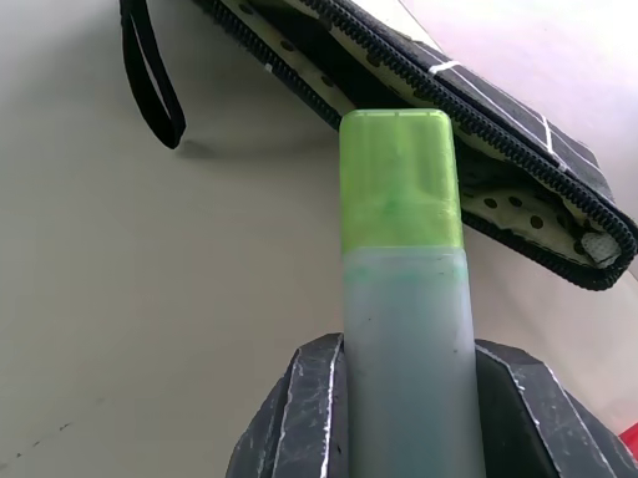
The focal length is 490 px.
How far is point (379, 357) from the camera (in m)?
0.085
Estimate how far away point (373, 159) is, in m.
0.096
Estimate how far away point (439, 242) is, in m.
0.091
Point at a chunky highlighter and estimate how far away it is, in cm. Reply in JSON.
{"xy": [405, 324], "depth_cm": 8.6}
